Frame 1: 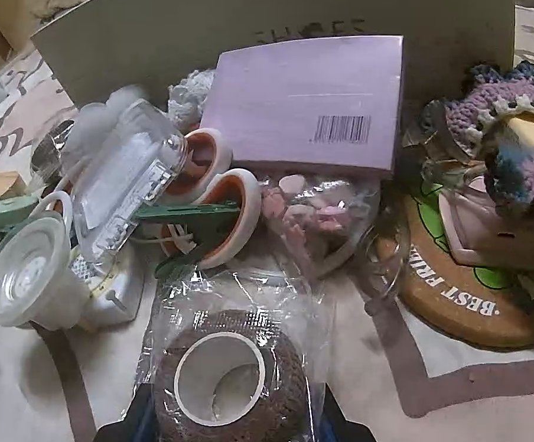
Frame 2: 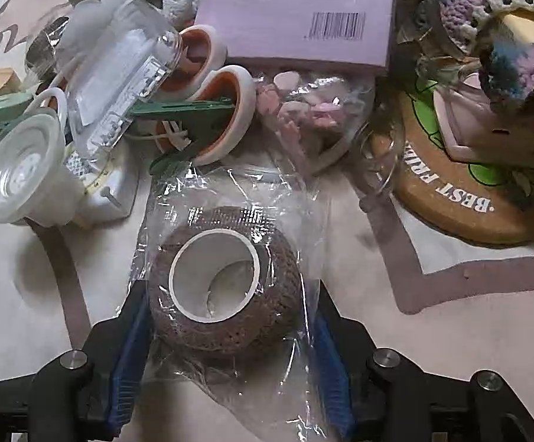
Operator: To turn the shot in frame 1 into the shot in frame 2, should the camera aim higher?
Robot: no
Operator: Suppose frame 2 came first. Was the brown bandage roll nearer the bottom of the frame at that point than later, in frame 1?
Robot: no
